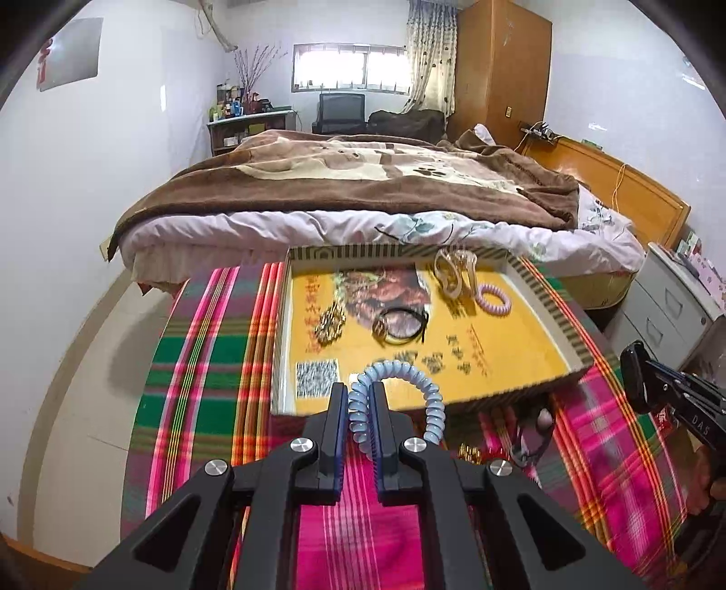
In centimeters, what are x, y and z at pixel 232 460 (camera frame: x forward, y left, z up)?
(18.1, 10.0, -11.1)

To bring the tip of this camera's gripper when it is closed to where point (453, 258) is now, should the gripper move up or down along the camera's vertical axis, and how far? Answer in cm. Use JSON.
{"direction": "up", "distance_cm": 10.8}

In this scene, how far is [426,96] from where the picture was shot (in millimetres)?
1994

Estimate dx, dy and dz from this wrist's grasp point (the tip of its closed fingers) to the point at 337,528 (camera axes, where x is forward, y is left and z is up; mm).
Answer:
(21, 15, -110)

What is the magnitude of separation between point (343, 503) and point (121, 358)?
44.27 inches

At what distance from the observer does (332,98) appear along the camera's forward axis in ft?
6.50

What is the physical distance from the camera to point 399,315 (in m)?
0.30

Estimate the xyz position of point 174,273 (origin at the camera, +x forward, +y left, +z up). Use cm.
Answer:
(58.6, 47.0, 11.2)

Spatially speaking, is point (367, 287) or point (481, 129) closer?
point (367, 287)

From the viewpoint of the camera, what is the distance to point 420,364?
0.26 m

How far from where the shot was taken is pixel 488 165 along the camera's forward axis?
136.5 centimetres

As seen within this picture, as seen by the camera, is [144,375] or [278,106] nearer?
[144,375]

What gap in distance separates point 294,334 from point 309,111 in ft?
8.91

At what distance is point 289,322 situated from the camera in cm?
29.2

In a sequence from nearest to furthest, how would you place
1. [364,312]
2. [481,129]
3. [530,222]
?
[364,312], [530,222], [481,129]

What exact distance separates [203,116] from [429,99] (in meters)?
2.05

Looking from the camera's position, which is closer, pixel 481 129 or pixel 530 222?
pixel 530 222

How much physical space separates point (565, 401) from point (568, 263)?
2.152 feet

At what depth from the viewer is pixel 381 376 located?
131 mm

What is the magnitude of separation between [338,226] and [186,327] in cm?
41.2

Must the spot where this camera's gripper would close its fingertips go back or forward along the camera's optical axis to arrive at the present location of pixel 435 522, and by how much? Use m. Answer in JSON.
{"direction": "back", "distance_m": 0.085}

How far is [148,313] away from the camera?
98.1 cm

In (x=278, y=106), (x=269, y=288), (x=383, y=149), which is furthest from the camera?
(x=278, y=106)

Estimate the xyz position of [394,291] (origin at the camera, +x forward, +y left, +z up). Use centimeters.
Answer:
(33.4, -4.2, 3.2)

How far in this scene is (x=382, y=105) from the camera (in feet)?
6.90

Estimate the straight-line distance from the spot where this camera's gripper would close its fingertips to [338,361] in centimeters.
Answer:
12.7

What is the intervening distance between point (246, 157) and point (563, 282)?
1182mm
